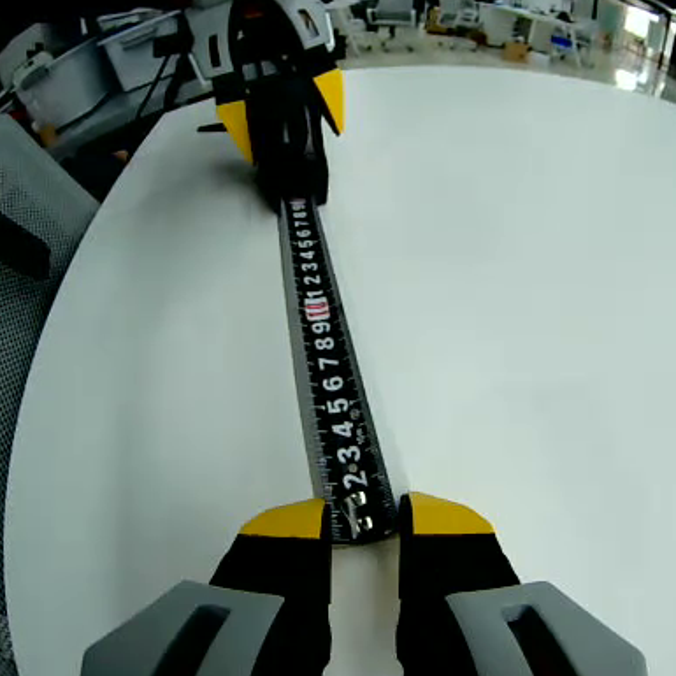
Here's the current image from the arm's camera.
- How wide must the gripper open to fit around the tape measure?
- 2.5 centimetres.
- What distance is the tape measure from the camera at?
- 12.9 centimetres.
